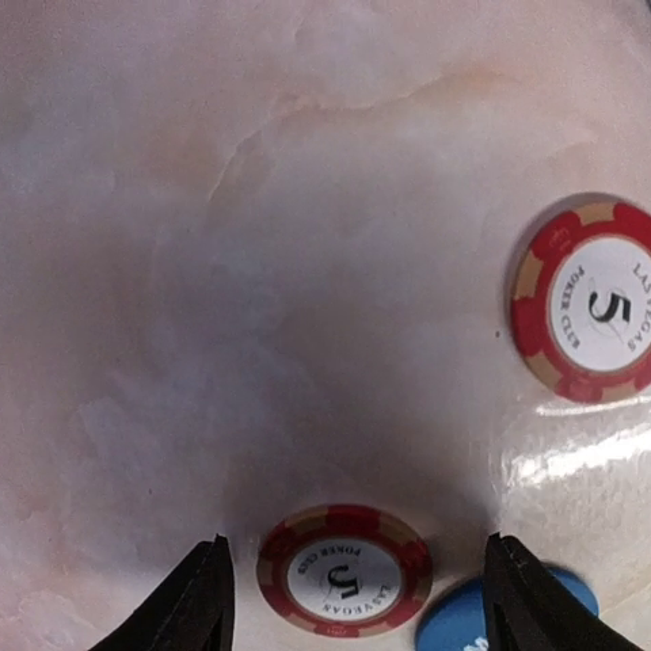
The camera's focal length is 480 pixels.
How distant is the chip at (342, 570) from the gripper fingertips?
0.6 centimeters
